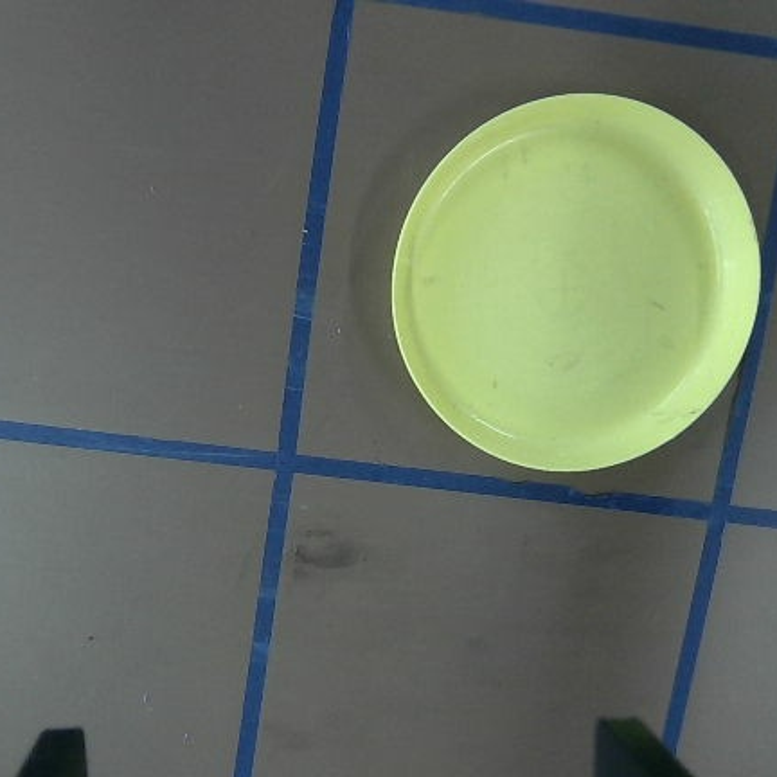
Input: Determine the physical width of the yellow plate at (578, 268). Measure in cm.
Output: approx. 18.6 centimeters
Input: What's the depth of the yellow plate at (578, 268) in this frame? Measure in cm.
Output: approx. 43.0 centimeters
